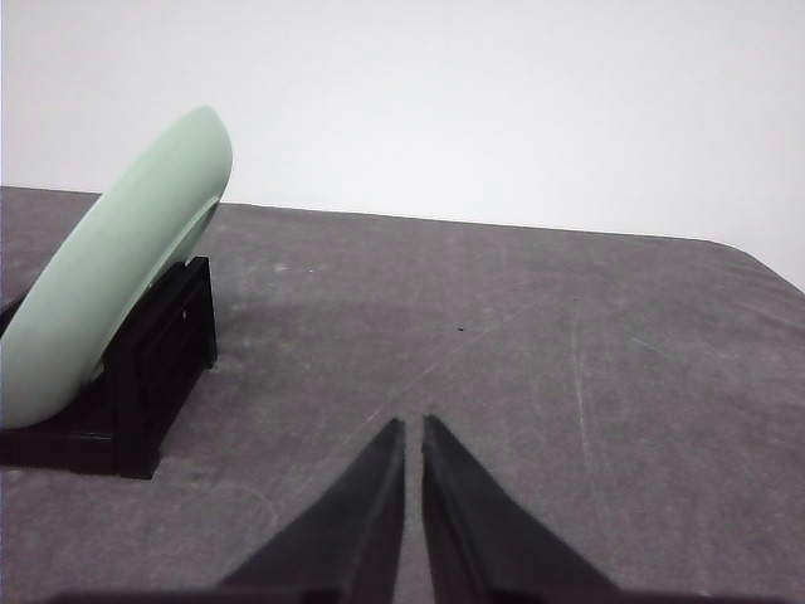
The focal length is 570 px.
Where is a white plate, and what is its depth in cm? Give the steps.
Pixel: (144, 225)
Endpoints: (68, 238), (140, 295)
Size in the image = √((140 − 68)² + (295 − 238)²) = 92 px
Real size ≈ 4.0 cm
Depth = focal length × real size ÷ size in the image = 570 × 4.0 ÷ 92 = 24.8 cm
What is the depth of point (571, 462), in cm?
33.8
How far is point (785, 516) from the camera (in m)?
0.313
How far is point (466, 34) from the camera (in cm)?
64.3
